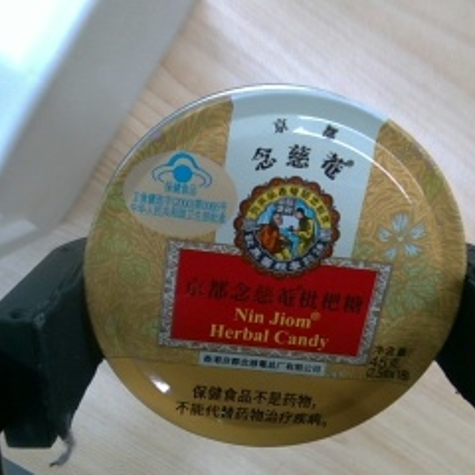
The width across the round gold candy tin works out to 2.7 inches.
